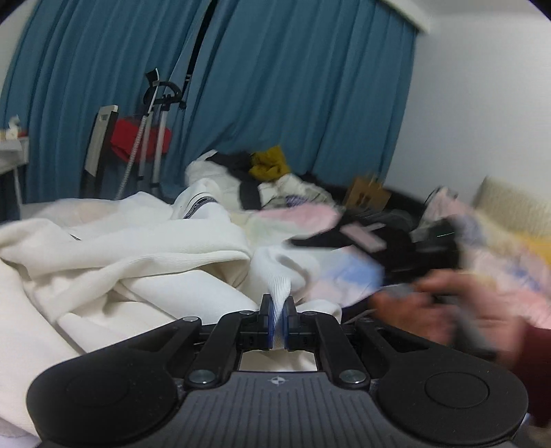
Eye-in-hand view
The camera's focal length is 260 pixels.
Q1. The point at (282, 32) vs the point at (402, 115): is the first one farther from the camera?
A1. No.

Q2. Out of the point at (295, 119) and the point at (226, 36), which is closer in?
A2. point at (226, 36)

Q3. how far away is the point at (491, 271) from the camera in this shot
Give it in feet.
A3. 2.6

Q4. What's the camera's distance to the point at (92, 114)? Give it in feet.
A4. 3.6

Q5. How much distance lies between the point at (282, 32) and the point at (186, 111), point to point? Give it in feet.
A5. 2.7

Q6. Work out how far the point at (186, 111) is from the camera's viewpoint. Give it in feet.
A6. 4.3

